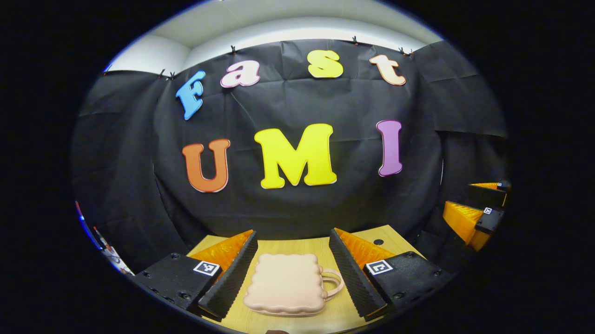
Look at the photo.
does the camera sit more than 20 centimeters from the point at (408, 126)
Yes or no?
Yes.
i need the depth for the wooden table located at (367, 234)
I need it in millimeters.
630 millimeters.
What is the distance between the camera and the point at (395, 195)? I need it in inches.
24.5 inches.
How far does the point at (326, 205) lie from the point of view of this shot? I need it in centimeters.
63.8 centimeters.
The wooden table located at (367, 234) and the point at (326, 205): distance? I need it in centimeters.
30.5 centimeters.
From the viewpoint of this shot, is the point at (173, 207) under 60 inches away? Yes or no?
Yes.
